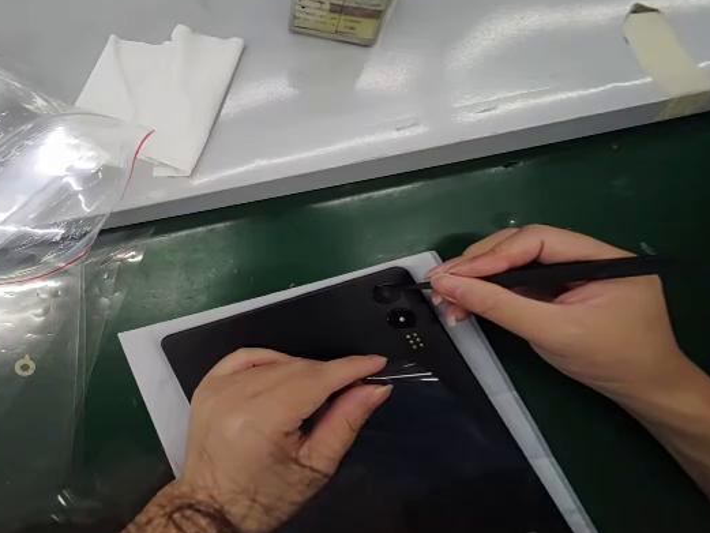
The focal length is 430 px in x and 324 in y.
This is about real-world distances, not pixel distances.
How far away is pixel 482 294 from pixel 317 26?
0.673 ft

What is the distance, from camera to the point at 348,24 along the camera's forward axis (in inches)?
8.81

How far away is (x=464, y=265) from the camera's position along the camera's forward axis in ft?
0.780

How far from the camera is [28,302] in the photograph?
0.777ft

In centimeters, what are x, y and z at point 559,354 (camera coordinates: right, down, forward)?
(8.2, 4.8, 23.2)

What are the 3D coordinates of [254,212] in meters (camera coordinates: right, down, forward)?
(-0.062, -0.045, 0.269)

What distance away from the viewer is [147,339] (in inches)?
9.78

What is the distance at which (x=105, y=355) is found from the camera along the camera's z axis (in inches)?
9.73

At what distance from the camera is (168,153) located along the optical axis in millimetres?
218

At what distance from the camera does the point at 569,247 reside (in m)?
0.230

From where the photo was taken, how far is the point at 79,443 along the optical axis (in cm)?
24.7

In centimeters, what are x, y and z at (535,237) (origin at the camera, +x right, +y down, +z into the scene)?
(7.8, -1.9, 23.1)

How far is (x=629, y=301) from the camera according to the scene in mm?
231
